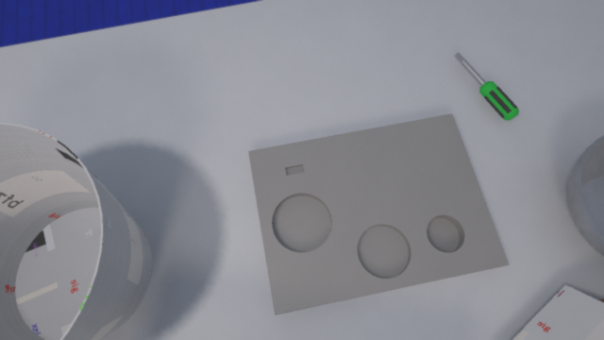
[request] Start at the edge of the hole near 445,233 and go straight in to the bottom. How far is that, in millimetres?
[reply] Approx. 11 millimetres.
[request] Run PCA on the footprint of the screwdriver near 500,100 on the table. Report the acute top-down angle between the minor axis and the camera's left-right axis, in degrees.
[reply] Approx. 32°.
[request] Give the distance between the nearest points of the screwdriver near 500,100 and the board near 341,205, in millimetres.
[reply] Approx. 41 millimetres.
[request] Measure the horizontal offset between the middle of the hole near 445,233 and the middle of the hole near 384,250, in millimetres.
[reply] Approx. 52 millimetres.
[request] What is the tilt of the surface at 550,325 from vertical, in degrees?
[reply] Approx. 40°.
